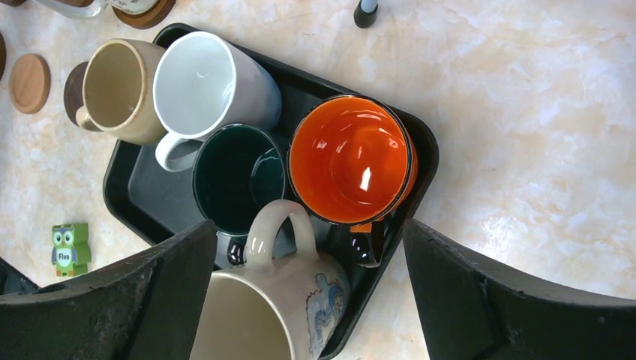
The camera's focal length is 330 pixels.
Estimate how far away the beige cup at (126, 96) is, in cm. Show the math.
True size ~ 9.0 cm
Edge pixels: (118, 137), (139, 41)
Size in the image = sqrt((139 - 118)**2 + (137 - 41)**2) = 98 px
Depth = focal length * true size / size in the image = 330 * 9.0 / 98 = 30.3 cm
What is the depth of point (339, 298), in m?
0.26
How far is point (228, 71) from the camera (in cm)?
29.6
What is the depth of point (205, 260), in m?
0.13
